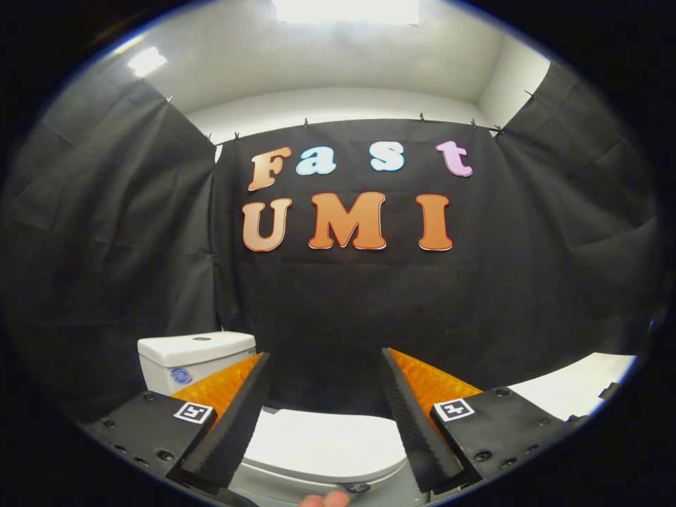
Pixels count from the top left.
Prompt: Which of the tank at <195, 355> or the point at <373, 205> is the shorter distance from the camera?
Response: tank at <195, 355>

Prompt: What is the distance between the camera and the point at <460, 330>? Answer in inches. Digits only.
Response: 38.3

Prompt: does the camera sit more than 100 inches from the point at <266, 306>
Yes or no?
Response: no

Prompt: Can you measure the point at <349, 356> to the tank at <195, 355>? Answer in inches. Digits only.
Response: 31.8

